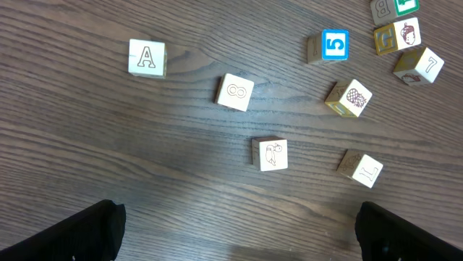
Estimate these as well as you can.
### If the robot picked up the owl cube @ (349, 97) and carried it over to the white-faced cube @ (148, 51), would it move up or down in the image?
Up

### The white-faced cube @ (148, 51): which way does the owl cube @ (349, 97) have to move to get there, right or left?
Left

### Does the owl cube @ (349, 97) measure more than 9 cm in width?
No

